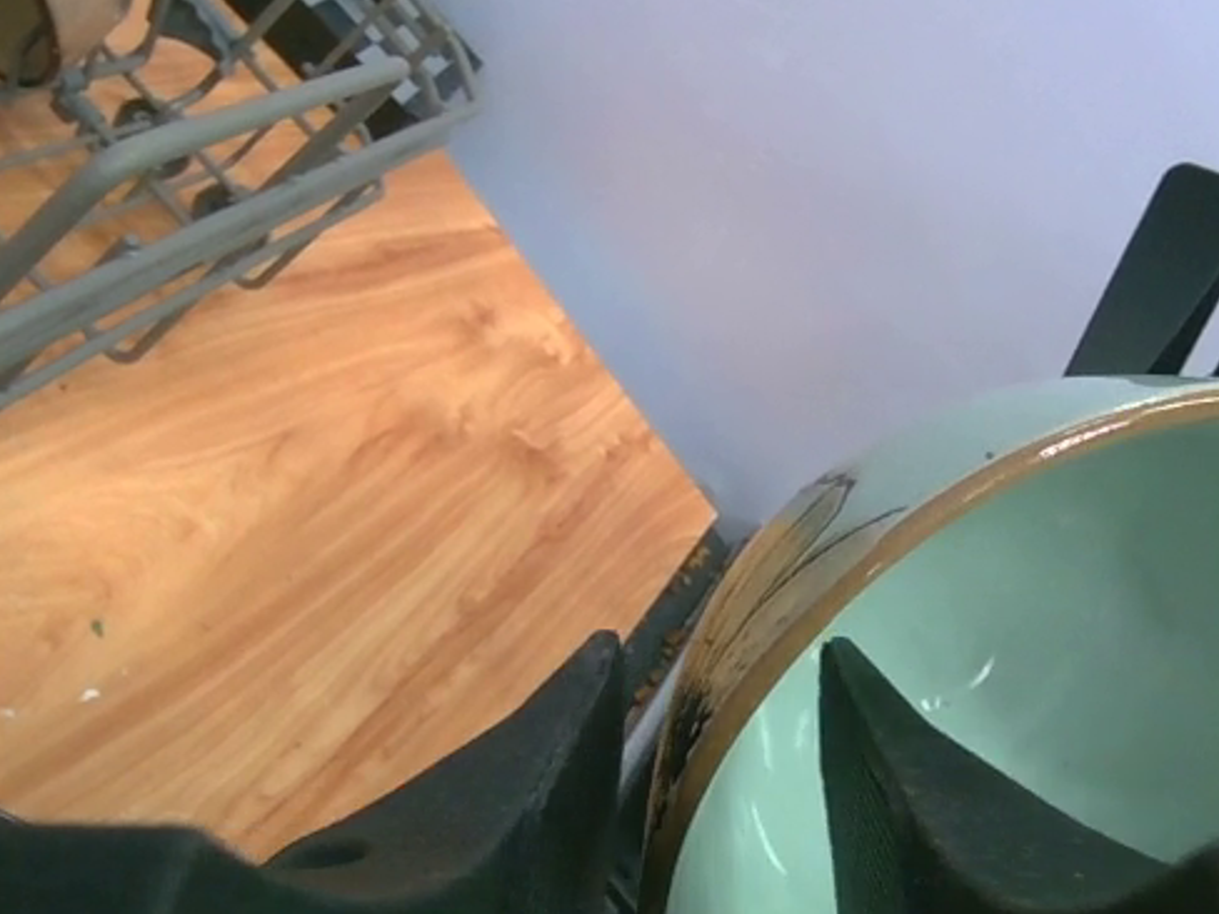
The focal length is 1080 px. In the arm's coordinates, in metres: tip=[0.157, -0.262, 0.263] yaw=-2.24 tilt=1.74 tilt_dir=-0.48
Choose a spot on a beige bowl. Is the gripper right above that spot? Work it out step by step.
Beige bowl: pixel (31, 16)
Going straight down, the gripper lands: below the image
Offset right in the image ≈ -0.187 m
Offset up in the image ≈ 0.292 m
Image right, in the arm's axes = (cos(yaw), sin(yaw)) = (cos(-2.24), sin(-2.24)) = (-0.620, -0.784)
Image up, in the arm's axes = (-sin(yaw), cos(yaw)) = (0.784, -0.620)
Move = offset right × image right + offset up × image up = -0.187 × (-0.620, -0.784) + 0.292 × (0.784, -0.620) = (0.345, -0.034) m
New position = tip + move = (0.157, -0.262) + (0.345, -0.034) = (0.502, -0.296) m
Distance to move = √(0.345² + (-0.034)²) = 0.347 m
Lined up (within 0.02 m)? 0.347 ≥ 0.02, so no
